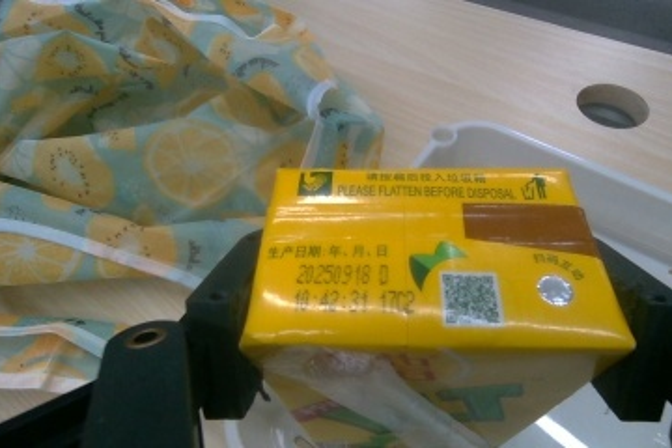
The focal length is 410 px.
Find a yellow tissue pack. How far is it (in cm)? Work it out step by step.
Pixel: (435, 322)
Opposite edges: (251, 307), (618, 307)
Span in pixels = 618 - 251 = 367 px
Actual span ≈ 6.2 cm
Depth = focal length · actual span / span in pixels = 410 · 6.2 / 367 = 6.9 cm
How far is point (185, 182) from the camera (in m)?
0.22
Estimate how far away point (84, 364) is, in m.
0.20
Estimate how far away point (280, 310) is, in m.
0.07
